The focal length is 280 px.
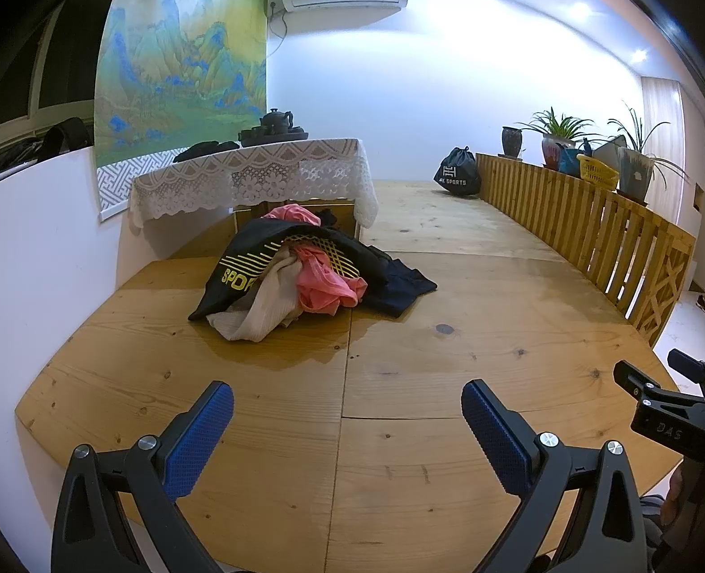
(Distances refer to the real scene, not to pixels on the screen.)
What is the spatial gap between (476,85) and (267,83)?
151.2cm

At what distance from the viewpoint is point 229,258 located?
0.45m

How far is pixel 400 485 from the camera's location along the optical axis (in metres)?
0.22

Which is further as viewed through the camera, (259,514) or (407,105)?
(407,105)

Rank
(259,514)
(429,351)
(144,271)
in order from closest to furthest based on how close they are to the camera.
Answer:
(259,514)
(429,351)
(144,271)

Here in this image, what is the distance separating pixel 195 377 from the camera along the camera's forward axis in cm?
34.8

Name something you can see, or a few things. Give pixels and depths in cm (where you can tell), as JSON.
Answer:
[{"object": "wooden platform", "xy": [442, 378], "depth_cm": 35.2}, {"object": "lace-covered table", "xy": [253, 176]}]

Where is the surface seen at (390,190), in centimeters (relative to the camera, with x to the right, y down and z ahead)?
(22.0, -55.3, 152.2)

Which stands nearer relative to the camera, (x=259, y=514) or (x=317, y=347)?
(x=259, y=514)

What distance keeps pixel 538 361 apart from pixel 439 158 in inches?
71.53

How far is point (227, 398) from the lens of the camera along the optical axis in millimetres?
97

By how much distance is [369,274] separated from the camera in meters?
0.47

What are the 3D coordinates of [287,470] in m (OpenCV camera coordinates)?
(-0.068, 0.192, 0.238)

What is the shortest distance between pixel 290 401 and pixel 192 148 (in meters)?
0.72

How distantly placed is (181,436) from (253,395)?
0.29m

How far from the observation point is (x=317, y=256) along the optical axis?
1.455 feet

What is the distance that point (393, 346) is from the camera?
0.41 m

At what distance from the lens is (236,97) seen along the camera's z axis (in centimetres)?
119.2
